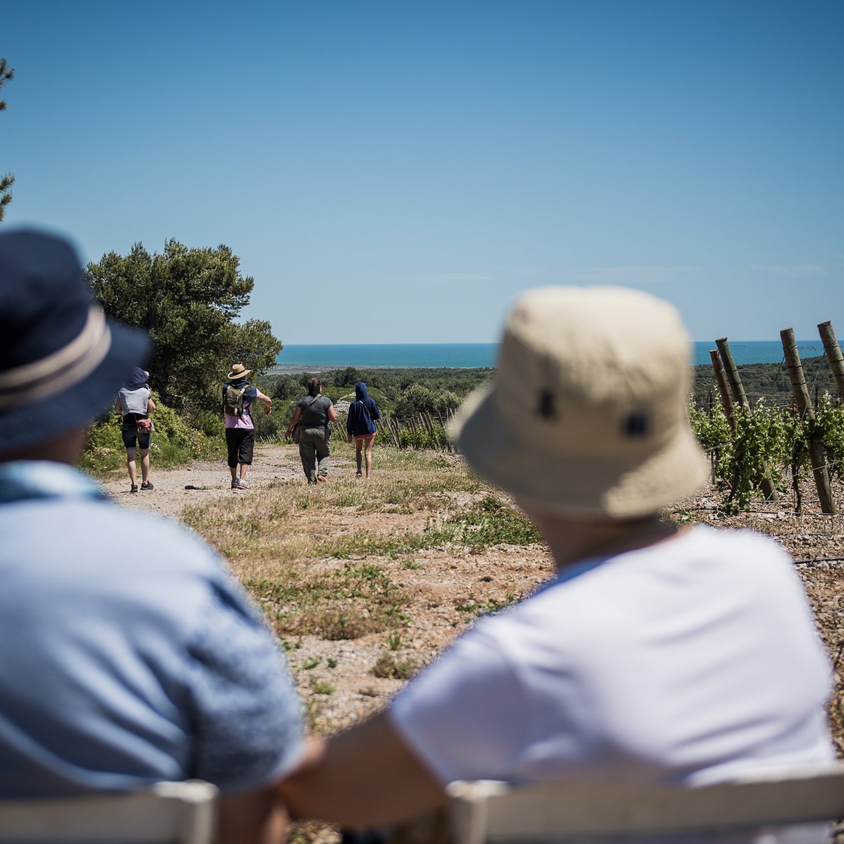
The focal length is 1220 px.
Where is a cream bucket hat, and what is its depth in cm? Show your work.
Position in the image: (588, 404)
Endpoints: (580, 512), (595, 287)
Size in the image = √((595 − 580)² + (512 − 287)²) = 225 px
Physical size ≈ 26.3 cm
Distance = focal length × physical size / size in the image = 1220 × 26.3 / 225 = 142.6 cm
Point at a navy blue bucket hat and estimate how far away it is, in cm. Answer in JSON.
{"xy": [10, 347], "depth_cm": 138.8}
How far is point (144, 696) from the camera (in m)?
1.377
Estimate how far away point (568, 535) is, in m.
1.450
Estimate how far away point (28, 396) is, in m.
1.398
